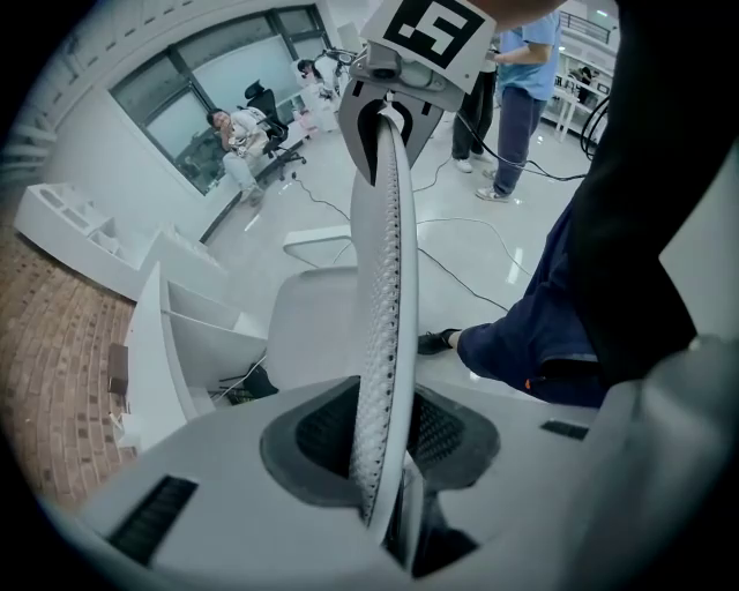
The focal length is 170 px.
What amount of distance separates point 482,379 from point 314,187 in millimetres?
2050

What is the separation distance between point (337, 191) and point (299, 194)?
0.472 meters

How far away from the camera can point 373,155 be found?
0.520 feet

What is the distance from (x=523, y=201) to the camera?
987mm

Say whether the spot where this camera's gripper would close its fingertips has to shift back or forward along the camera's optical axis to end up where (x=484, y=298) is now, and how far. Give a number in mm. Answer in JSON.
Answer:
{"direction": "forward", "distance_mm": 727}

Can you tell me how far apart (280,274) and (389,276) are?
134.4 centimetres

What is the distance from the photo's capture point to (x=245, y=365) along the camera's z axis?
2.965 feet

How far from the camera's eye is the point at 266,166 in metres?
1.987

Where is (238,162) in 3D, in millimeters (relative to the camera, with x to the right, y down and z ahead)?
(-1397, -1354, 1283)

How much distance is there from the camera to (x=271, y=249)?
53.56 inches

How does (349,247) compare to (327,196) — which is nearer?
(349,247)

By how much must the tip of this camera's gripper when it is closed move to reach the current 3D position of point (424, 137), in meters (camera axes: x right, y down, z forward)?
(0.044, -0.210, 0.028)

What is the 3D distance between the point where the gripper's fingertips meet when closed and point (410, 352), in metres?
0.044

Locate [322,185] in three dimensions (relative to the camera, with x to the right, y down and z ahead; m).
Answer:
(-0.506, -1.077, 1.554)

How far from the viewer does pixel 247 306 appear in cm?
118.8

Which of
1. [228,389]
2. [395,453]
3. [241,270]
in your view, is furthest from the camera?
[241,270]

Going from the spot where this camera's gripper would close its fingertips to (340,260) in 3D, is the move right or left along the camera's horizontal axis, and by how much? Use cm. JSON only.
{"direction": "left", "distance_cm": 22.9}

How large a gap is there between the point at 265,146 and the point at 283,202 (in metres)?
0.759

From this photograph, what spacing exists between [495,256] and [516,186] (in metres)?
0.799

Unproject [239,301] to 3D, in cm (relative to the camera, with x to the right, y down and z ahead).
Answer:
(-109.8, 7.8, 123.0)

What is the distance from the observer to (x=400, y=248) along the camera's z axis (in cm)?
9.8

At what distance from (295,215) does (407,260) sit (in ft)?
5.625

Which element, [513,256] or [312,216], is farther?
[312,216]

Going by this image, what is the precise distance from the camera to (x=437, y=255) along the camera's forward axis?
989mm

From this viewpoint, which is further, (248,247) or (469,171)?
(248,247)

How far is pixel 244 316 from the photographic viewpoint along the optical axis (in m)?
1.068

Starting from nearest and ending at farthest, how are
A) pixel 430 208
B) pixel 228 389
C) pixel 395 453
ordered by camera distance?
1. pixel 395 453
2. pixel 228 389
3. pixel 430 208
